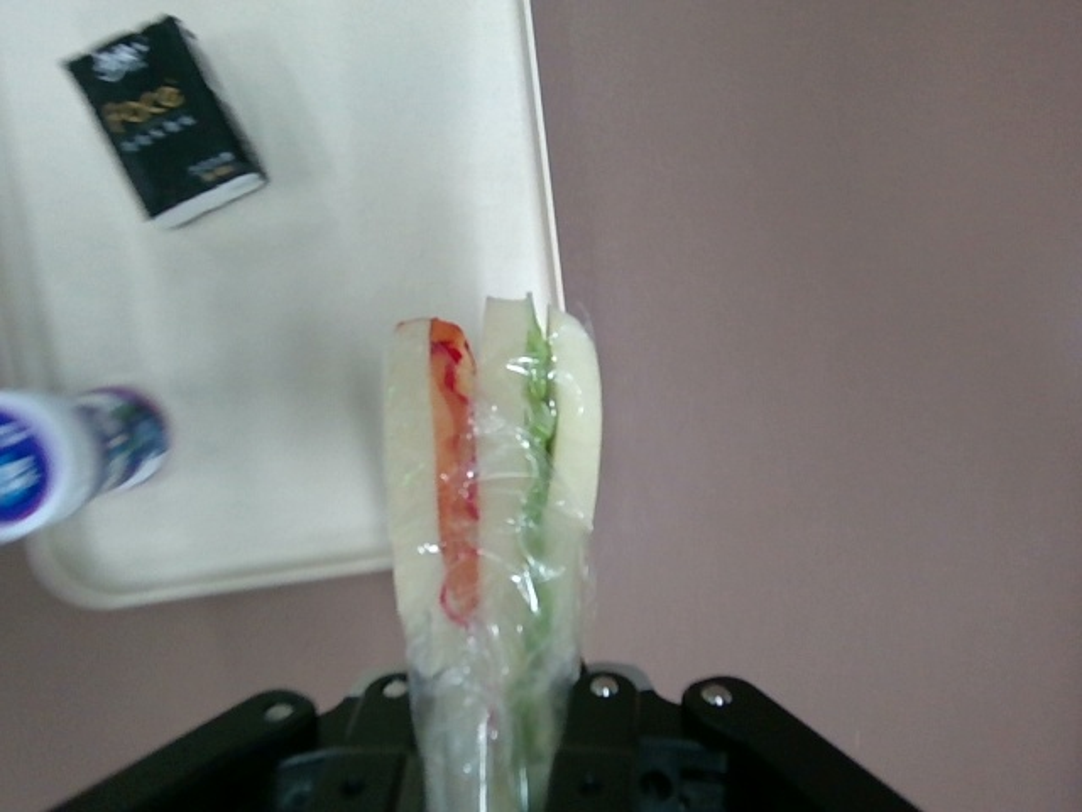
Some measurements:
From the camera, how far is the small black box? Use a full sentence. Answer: The depth of the small black box is 11.2in.
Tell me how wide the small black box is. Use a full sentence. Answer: Edge to edge, the small black box spans 2.0in.
